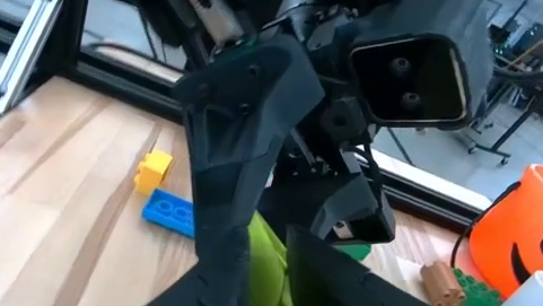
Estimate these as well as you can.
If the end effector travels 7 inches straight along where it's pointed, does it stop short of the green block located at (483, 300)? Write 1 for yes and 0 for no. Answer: 1
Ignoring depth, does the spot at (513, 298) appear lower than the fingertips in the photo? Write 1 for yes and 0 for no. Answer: 1.
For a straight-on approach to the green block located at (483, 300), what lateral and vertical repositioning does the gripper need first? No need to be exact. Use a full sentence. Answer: Aligning the claw with the green block located at (483, 300) in the gripper frame takes 11 inches to the right and 8 inches down.
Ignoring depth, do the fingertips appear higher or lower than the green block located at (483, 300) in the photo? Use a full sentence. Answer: The fingertips are higher in the photo.
